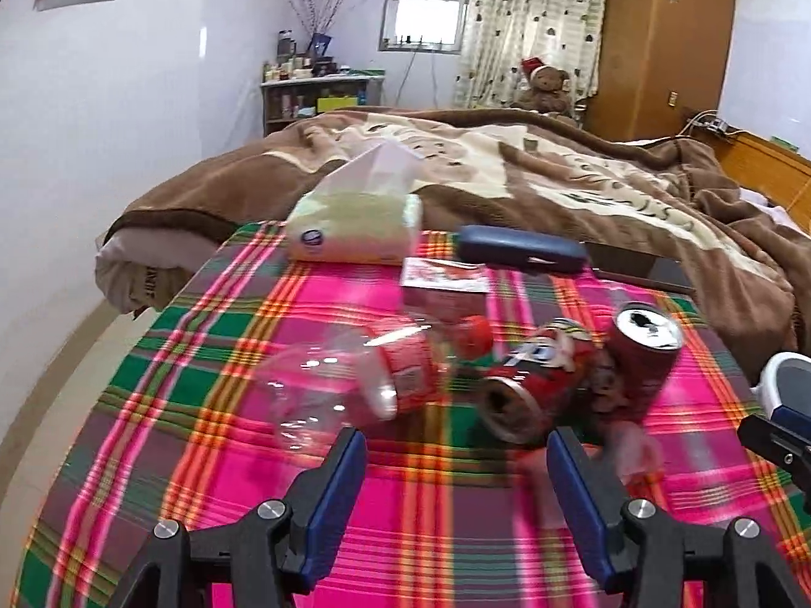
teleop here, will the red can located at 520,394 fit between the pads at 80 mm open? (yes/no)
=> yes
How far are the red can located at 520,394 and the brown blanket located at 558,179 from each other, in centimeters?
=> about 90.8 cm
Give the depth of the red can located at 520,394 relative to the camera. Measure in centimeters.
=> about 20.6 cm
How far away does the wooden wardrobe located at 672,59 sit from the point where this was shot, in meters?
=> about 1.395 m
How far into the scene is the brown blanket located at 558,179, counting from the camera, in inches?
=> about 37.5 in
